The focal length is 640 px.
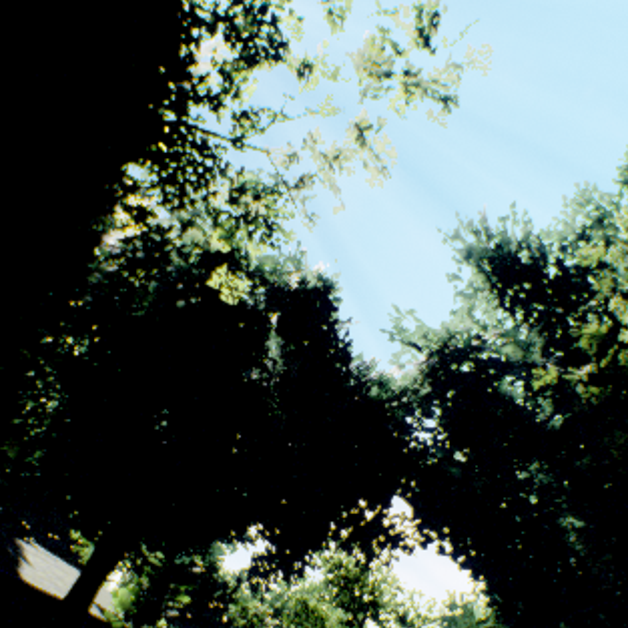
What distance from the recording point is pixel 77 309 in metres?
17.7

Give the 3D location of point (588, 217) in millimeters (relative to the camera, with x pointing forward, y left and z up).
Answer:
(33486, -13628, 4298)

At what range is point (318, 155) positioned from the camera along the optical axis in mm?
13746

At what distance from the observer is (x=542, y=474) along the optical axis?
31012 millimetres

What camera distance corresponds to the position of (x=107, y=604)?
198 feet

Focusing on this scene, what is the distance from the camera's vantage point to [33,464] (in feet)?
106

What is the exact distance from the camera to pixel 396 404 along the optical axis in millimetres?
37074

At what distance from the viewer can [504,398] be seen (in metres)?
30.5

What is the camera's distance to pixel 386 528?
105ft

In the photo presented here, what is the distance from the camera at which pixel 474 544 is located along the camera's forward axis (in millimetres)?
25264
